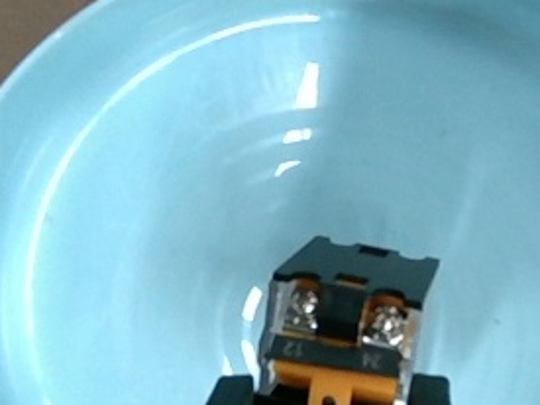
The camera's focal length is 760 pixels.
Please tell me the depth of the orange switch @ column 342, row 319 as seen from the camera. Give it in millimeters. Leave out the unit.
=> 143
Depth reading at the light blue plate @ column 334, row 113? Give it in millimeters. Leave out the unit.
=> 168
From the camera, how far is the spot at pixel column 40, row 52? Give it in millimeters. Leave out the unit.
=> 164
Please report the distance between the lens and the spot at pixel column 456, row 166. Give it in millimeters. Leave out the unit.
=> 166
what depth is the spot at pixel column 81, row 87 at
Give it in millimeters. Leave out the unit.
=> 172
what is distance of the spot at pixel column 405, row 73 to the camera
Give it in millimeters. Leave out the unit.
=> 163
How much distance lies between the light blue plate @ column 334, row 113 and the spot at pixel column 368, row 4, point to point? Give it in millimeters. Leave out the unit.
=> 25
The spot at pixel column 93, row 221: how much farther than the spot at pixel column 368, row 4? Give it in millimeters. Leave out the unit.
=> 28
